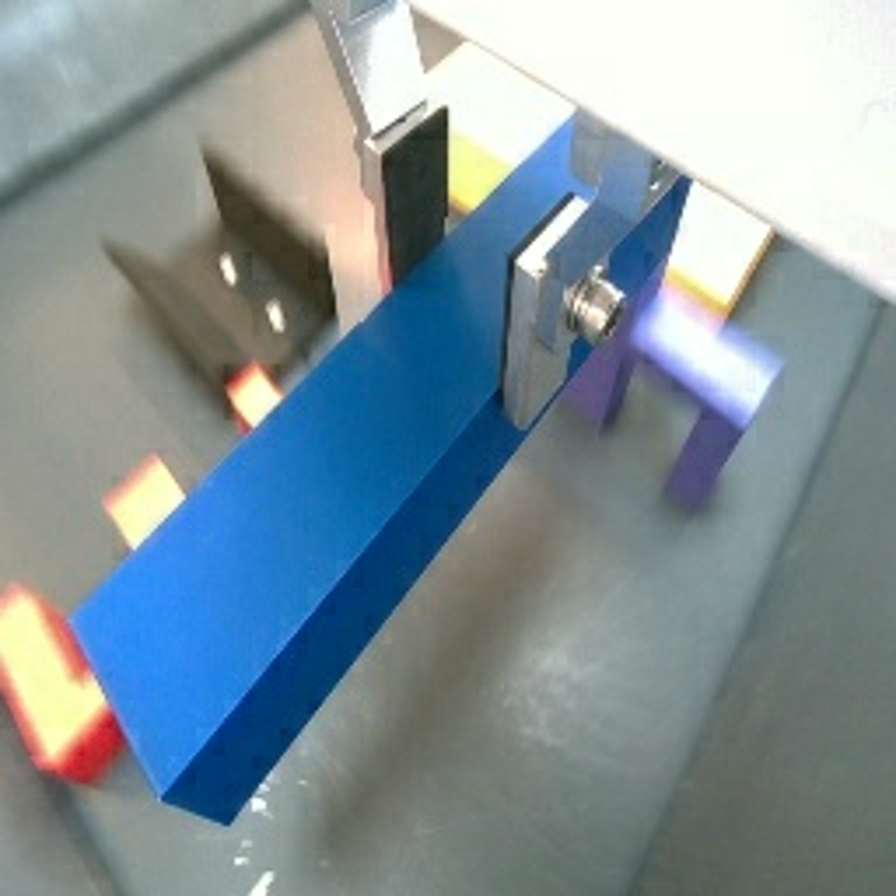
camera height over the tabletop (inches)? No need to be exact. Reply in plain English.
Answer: It's 10 in up.
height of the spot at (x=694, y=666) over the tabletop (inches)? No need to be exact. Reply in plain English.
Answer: It's 0 in up.
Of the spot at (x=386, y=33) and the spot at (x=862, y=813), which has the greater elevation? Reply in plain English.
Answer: The spot at (x=386, y=33) is higher.
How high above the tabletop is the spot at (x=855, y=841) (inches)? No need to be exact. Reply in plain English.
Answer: It's 2 in up.
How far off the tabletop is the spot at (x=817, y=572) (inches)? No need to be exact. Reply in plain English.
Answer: It's 1 in up.
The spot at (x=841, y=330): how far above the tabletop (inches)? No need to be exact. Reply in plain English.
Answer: Its height is 0 in.
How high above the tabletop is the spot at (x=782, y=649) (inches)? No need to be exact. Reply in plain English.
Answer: It's 1 in up.
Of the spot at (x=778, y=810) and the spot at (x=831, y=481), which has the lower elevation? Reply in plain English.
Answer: It's the spot at (x=831, y=481).
